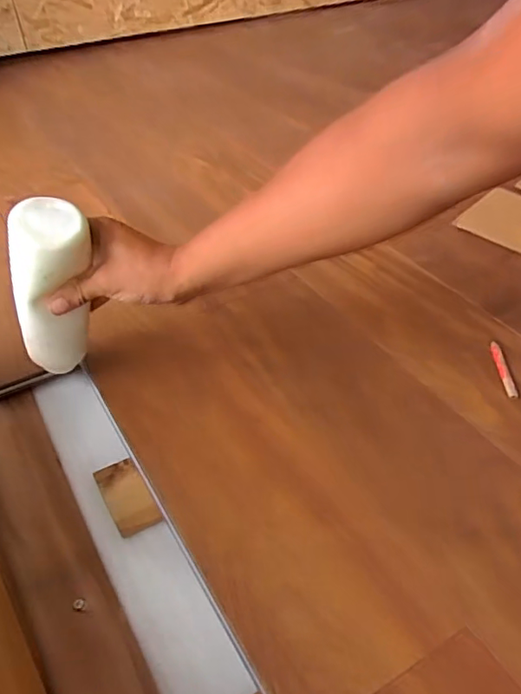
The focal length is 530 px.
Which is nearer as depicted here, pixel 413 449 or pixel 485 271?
pixel 413 449

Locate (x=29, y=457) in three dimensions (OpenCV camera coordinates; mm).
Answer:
(-235, 116, 525)

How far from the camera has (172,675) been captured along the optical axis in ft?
1.207

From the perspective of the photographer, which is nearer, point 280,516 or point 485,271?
point 280,516

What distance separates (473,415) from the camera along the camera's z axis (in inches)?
21.14

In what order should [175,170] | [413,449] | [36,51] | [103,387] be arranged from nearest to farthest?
1. [413,449]
2. [103,387]
3. [175,170]
4. [36,51]

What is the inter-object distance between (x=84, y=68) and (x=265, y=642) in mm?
1392

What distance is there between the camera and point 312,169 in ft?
1.373

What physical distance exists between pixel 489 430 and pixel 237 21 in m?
1.616

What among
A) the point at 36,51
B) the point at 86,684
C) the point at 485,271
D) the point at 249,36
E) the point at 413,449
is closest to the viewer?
the point at 86,684

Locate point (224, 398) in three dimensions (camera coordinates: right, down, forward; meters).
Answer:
(-0.039, 0.060, 0.556)

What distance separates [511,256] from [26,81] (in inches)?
45.30

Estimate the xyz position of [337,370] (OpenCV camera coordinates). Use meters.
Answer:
(0.086, 0.032, 0.595)

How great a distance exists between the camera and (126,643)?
0.383 meters

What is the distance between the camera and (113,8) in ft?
5.038

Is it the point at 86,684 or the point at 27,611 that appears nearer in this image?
the point at 86,684

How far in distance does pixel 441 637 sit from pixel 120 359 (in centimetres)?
42.2

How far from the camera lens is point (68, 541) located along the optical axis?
1.490ft

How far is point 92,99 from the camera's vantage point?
1.205m

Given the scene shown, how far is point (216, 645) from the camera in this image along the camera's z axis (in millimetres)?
384

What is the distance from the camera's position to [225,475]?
47.5cm

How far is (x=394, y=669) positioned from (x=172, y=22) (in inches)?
69.36

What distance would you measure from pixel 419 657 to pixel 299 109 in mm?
1105
